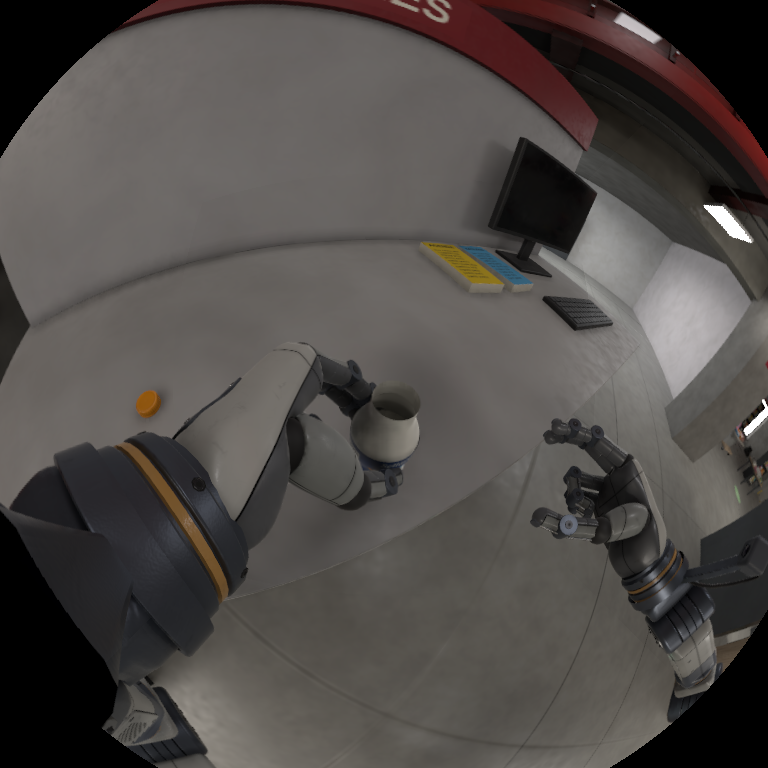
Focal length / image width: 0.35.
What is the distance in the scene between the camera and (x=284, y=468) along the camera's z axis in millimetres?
82

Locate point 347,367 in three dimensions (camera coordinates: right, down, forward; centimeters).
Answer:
(-2.3, -1.1, 17.2)

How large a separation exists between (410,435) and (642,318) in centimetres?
934.0

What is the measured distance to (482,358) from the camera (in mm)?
385

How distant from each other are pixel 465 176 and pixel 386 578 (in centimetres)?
155.5

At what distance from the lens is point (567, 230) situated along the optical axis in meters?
0.70

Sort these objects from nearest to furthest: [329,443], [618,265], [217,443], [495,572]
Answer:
[217,443]
[329,443]
[495,572]
[618,265]

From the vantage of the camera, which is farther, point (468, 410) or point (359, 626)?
point (359, 626)

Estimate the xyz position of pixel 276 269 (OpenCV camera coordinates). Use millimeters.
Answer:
(-204, -217, 449)

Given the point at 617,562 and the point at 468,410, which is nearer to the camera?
the point at 617,562

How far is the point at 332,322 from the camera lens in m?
0.37

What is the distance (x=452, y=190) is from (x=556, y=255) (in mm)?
8870

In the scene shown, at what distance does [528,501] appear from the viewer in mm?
1379

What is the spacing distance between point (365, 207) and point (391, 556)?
1352 millimetres

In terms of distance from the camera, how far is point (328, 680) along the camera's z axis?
623mm

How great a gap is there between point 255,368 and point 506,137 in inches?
35.63

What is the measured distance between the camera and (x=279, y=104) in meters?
0.27

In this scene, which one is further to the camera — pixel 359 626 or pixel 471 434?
pixel 359 626

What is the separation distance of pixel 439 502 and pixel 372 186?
25.13 inches

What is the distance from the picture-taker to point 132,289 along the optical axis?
1.151 ft

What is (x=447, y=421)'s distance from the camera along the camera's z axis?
0.973 ft

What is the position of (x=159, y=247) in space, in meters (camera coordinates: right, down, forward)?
(-0.462, -0.281, 0.364)

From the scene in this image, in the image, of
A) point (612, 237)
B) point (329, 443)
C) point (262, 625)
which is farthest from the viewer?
point (612, 237)
